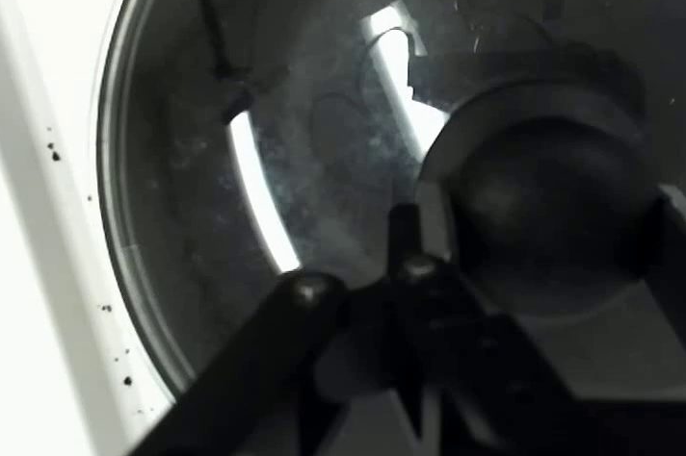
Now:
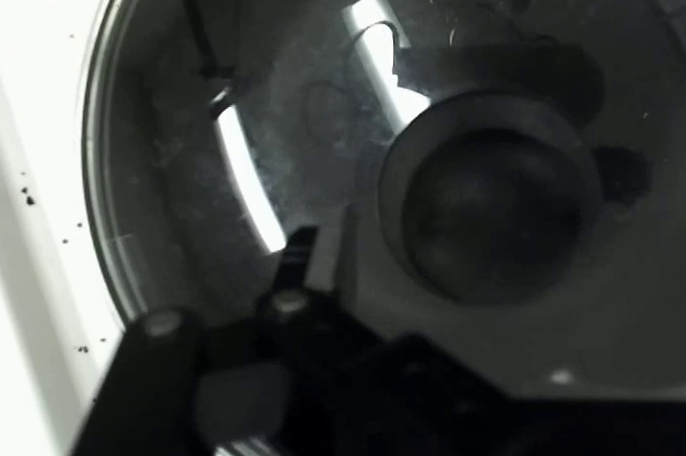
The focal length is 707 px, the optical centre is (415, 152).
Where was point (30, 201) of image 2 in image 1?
[56, 157]
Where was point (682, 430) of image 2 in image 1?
on the gripper
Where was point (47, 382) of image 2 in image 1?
[72, 340]
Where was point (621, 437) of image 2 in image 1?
on the gripper
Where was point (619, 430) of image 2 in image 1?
on the gripper
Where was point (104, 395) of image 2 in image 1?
on the gripper
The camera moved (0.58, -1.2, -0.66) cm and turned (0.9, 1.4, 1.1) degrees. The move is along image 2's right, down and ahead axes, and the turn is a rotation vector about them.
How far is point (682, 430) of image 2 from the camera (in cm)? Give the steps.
In image 1: it moves with the camera, so can't triangulate
Estimated depth ≈ 9.1 cm
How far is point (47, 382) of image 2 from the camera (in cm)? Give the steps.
In image 1: (72, 340)
Lens distortion: small
Without the rotation = (72, 340) rotated by (-0.9, -1.4, -1.1) degrees = (53, 361)
Disparity in y = 361 - 382 = -21 px
Pixels from centre = 361 - 152 = 209 px
Depth = (focal length × move down - pixels from centre × move ahead) / disparity = (707 × (-1.2) - 209 × (-0.66)) / (-21) = (-848.4 - (-137.94)) / (-21) = -710.46 / (-21) = 33.8 cm
